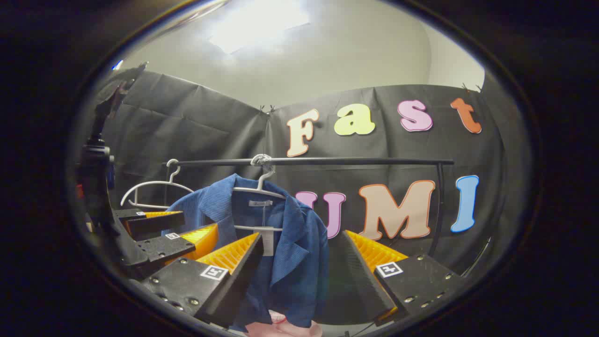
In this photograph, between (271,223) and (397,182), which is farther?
(397,182)

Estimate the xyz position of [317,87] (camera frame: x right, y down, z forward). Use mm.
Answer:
(145, -819, 1054)

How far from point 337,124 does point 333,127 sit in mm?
26

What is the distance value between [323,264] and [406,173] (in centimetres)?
54.9

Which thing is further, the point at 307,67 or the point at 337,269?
the point at 307,67

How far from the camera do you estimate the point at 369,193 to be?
23.78 inches

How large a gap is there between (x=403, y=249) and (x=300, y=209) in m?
0.580

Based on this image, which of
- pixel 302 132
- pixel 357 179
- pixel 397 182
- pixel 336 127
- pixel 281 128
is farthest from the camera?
pixel 281 128

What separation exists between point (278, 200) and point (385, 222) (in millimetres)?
513

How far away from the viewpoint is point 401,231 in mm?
505

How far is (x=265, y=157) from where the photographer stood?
13.78 inches

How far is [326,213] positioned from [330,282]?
446 mm

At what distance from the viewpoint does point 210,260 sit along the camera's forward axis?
0.072 meters

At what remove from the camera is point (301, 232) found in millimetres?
342

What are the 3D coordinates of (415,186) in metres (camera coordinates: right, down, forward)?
(0.510, 0.069, 0.504)

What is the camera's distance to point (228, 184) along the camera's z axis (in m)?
0.304

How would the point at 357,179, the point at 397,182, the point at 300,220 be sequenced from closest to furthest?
the point at 300,220, the point at 397,182, the point at 357,179

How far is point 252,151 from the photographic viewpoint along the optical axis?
1.029 m

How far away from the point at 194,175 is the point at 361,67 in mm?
1481

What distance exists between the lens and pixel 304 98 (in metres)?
1.132

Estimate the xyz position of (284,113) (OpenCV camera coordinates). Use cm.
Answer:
(-13.6, -56.3, 113.9)

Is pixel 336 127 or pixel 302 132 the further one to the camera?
pixel 302 132

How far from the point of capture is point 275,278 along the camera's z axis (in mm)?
283
